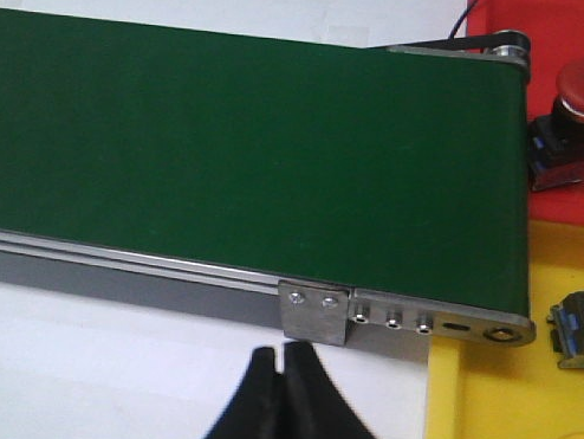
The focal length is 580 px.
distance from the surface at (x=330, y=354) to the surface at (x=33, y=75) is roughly 23.1 centimetres
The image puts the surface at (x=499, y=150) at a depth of 30.0 centimetres.
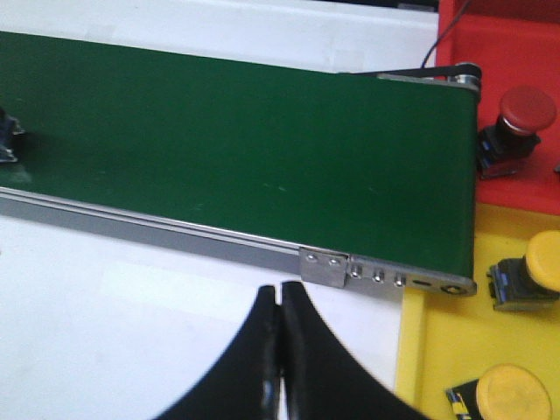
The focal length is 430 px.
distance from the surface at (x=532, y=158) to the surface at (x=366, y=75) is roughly 16.7 centimetres
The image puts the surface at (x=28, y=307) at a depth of 35.6 centimetres.
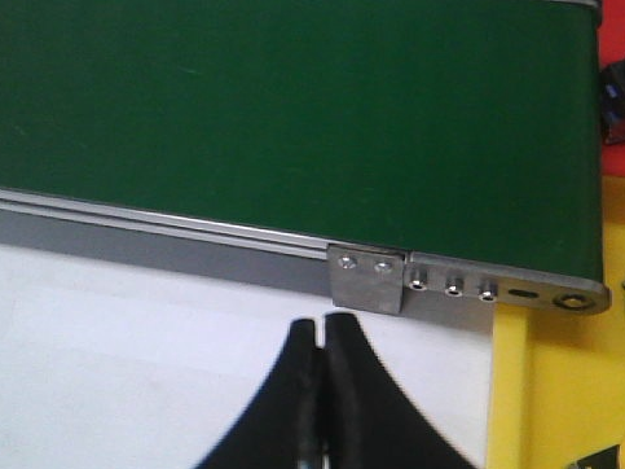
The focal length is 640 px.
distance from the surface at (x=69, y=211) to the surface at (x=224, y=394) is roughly 11.3 centimetres
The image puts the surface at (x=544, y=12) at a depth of 31.4 centimetres.
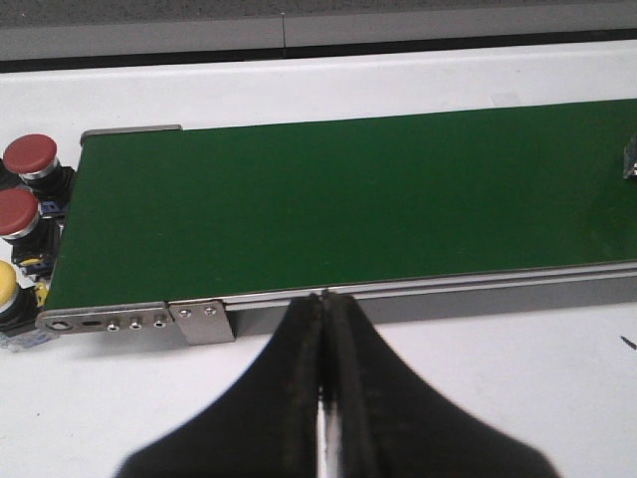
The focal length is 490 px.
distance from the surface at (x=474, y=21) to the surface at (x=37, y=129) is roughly 46.5 centimetres
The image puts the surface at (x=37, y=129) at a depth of 47.9 centimetres.
